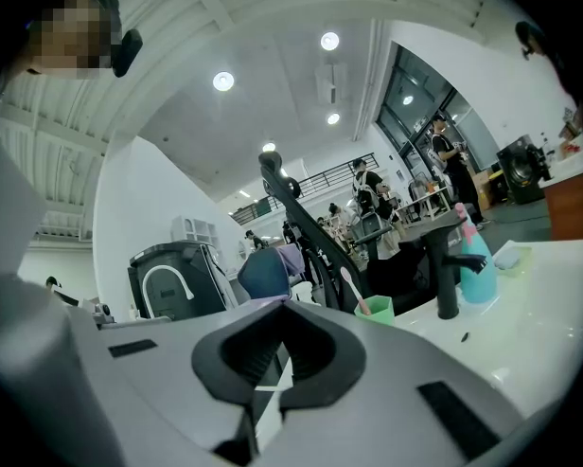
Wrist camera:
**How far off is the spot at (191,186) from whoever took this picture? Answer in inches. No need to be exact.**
The depth is 112 inches.

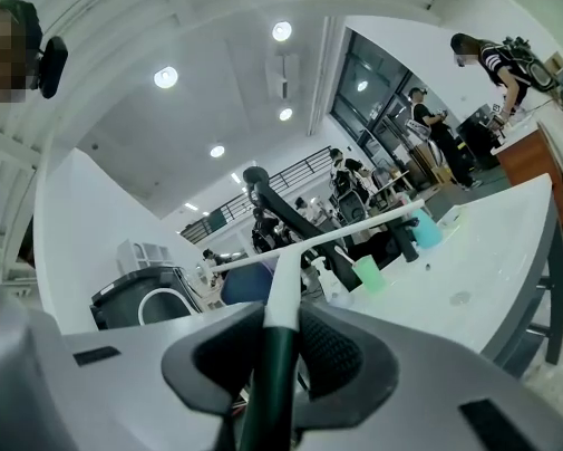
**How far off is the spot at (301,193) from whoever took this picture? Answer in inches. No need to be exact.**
The depth is 232 inches.

